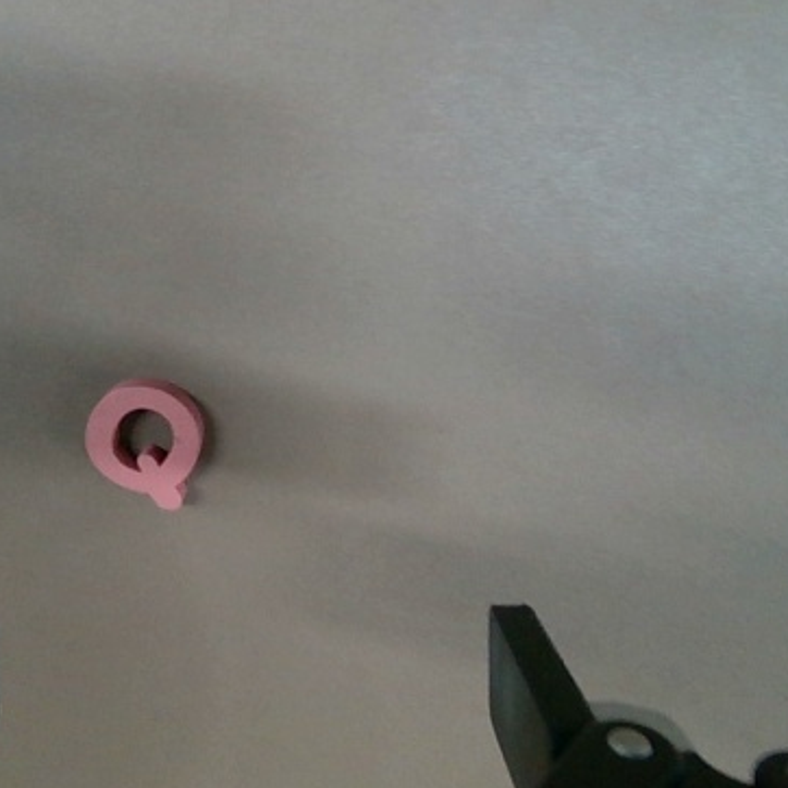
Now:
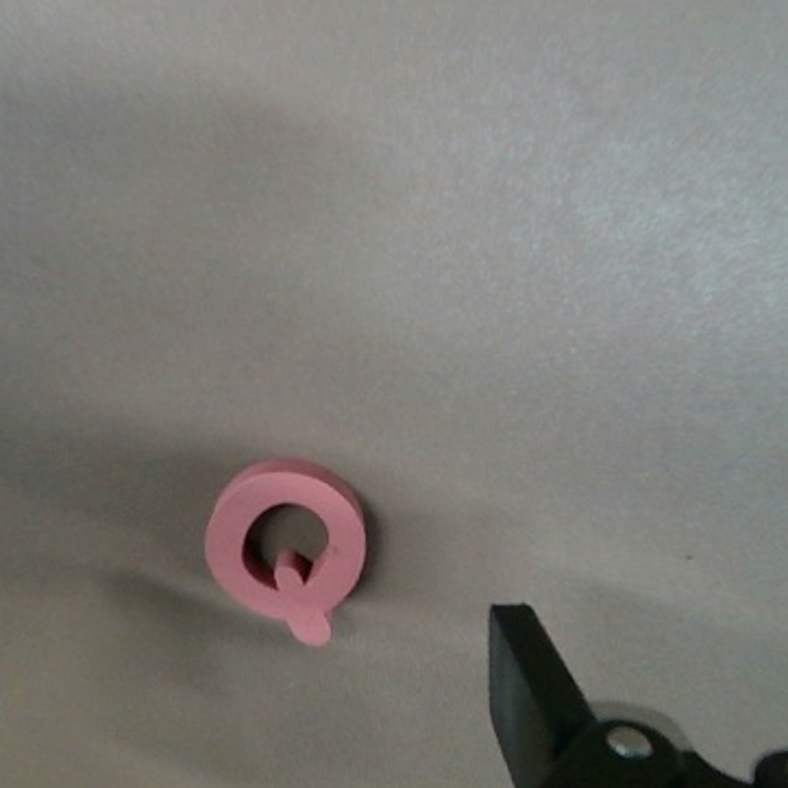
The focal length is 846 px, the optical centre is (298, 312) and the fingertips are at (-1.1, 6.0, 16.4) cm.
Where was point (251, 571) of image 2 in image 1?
[120, 458]
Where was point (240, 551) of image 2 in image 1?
[111, 444]
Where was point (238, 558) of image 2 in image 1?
[109, 449]
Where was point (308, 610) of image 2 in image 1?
[163, 485]
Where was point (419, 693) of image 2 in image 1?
[257, 541]
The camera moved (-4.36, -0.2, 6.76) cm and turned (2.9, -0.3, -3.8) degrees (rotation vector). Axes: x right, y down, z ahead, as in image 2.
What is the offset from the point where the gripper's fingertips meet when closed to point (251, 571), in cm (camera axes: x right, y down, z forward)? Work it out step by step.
In image 1: (120, 458)
Lens distortion: small
Without the rotation = (120, 458) rotated by (-2.9, 0.3, 3.8) degrees = (112, 490)
Shift in x = 112 - 251 = -139 px
Pixels from centre = 112 - 298 = -186 px
Depth = (focal length * move right - pixels from centre * move ahead) / shift = (846 * (-4.36) - (-186) * 6.76) / (-139) = (-3688.56 - (-1257.36)) / (-139) = -2431.2 / (-139) = 17.5 cm
Right of the camera = (x - centre x) * depth / focal length = (251 - 298) * 17.5 / 846 = -1.0 cm
Down from the camera = (y - centre y) * depth / focal length = (571 - 312) * 17.5 / 846 = 5.4 cm
Offset = (right, down, depth) - fingertips = (-1.0, 5.4, 17.5) - (-1.1, 6.0, 16.4) = (0.1, -0.6, 1.1) cm
Would closing now pinch that exact spot? maybe
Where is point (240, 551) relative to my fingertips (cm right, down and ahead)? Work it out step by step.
In image 1: (111, 444)
Lens distortion: small
Without the rotation = (111, 444) rotated by (-2.9, 0.3, 3.8) degrees = (104, 475)
Shift in x = 104 - 240 = -136 px
Pixels from centre = 104 - 298 = -194 px
Depth = (focal length * move right - pixels from centre * move ahead) / shift = (846 * (-4.36) - (-194) * 6.76) / (-136) = (-3688.56 - (-1311.44)) / (-136) = -2377.12 / (-136) = 17.5 cm
Right of the camera = (x - centre x) * depth / focal length = (240 - 298) * 17.5 / 846 = -1.2 cm
Down from the camera = (y - centre y) * depth / focal length = (551 - 312) * 17.5 / 846 = 4.9 cm
Offset = (right, down, depth) - fingertips = (-1.2, 4.9, 17.5) - (-1.1, 6.0, 16.4) = (-0.1, -1.1, 1.1) cm
Would closing now pinch that exact spot? maybe
